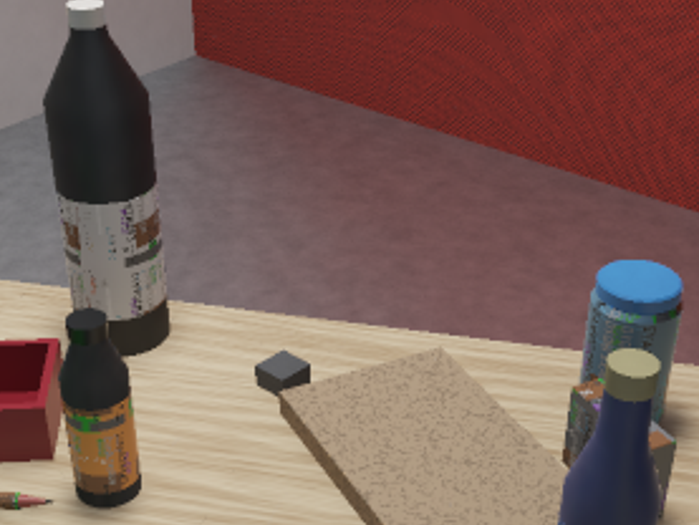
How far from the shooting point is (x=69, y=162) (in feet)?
3.40

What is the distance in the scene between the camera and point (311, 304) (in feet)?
9.72

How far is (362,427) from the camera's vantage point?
0.99 meters

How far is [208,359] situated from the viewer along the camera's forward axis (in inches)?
44.16

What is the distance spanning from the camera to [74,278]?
1.10 meters

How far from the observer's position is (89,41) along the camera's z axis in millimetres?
1011

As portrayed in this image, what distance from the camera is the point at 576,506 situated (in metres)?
0.73

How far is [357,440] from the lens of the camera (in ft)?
3.21
